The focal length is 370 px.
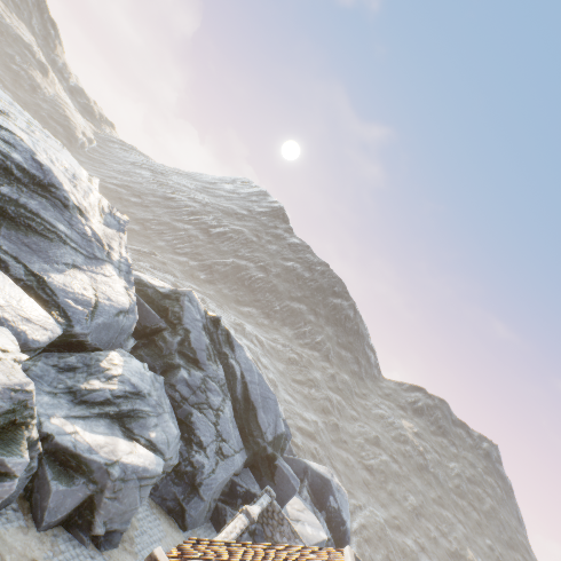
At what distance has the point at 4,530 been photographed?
9849 millimetres

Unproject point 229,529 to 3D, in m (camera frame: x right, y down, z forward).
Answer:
(-1.76, 8.63, 13.30)

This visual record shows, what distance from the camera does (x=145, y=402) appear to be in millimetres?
15861

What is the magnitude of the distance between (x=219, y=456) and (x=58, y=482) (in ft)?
31.3

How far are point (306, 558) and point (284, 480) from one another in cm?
1541

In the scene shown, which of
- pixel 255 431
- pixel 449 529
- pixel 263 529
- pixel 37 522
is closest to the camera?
pixel 37 522

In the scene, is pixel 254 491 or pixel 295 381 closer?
pixel 254 491

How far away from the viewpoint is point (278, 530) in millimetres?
20400

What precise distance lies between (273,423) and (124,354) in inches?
478

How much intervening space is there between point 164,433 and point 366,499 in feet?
165

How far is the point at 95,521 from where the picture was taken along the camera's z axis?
11.8m

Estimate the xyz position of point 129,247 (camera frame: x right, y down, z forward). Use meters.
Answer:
(-30.50, -6.72, 74.67)

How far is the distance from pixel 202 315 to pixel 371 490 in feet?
165

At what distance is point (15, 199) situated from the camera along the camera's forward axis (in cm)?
1386

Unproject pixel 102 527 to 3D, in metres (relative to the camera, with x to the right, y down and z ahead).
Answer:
(-5.54, 7.65, 11.99)

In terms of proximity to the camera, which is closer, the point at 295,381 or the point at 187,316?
the point at 187,316

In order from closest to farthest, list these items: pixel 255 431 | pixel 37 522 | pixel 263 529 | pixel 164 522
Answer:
pixel 37 522 < pixel 164 522 < pixel 263 529 < pixel 255 431

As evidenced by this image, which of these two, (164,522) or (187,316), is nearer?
(164,522)

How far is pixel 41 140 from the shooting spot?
57.3 ft

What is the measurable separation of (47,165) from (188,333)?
1148cm

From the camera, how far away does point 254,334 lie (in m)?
72.7

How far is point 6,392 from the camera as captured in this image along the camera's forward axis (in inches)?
309

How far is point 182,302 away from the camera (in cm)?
2376
